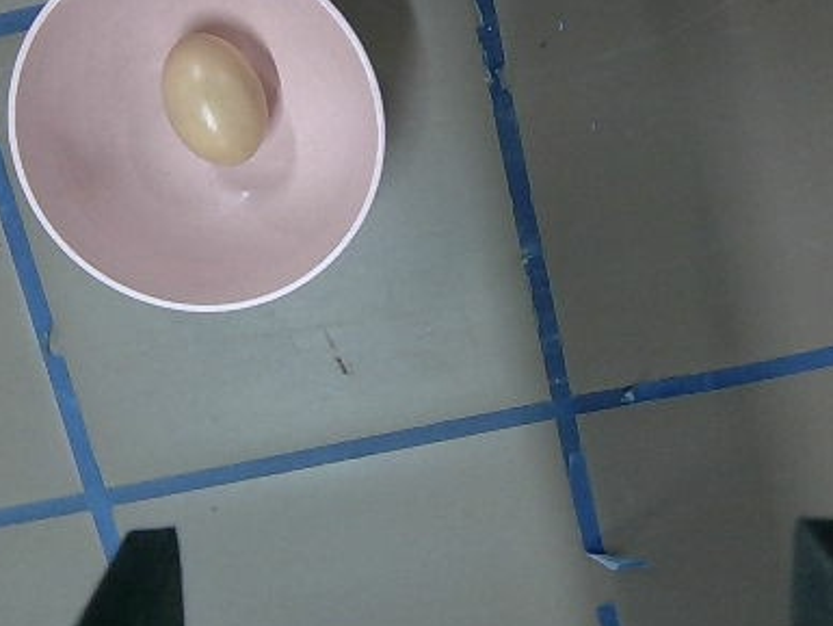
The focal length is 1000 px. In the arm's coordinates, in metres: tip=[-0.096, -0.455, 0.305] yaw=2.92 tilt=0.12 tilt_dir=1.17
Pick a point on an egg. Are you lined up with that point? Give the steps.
Egg: pixel (210, 87)
Spot straight below the gripper: (442, 166)
Gap right in the picture ≈ -0.098 m
Gap up in the picture ≈ 0.041 m
Picture right, in the arm's axes = (cos(yaw), sin(yaw)) = (cos(2.92), sin(2.92)) = (-0.976, 0.220)
Picture up, in the arm's axes = (-sin(yaw), cos(yaw)) = (-0.220, -0.976)
Move = gap right · picture right + gap up · picture up = -0.098 · (-0.976, 0.220) + 0.041 · (-0.220, -0.976) = (0.087, -0.062) m
Target = tip + move = (-0.096, -0.455) + (0.087, -0.062) = (-0.009, -0.517) m
Distance to move = √(0.087² + (-0.062)²) = 0.107 m
Lined up (within 0.02 m)? 0.107 ≥ 0.02, so no
